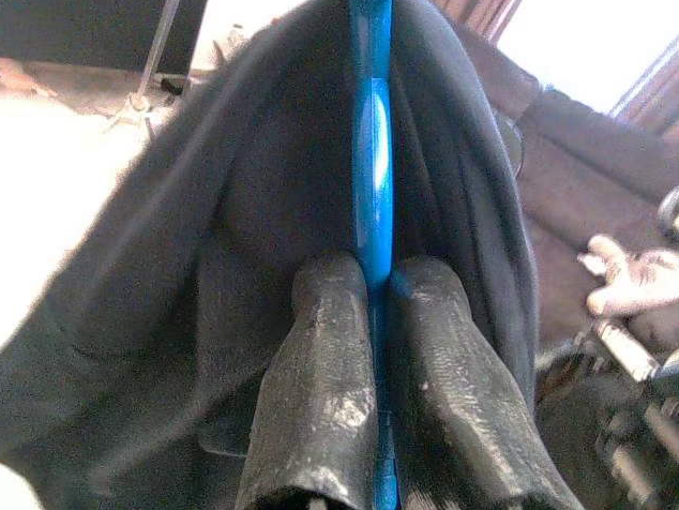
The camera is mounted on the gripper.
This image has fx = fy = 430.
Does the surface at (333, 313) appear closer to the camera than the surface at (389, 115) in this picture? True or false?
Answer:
true
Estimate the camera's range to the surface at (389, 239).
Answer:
It's roughly 97 mm from the lens.
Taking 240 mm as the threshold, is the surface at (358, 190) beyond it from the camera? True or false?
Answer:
false
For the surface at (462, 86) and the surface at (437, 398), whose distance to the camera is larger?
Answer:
Probably the surface at (462, 86).
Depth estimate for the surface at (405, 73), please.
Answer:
Maybe 100 mm.
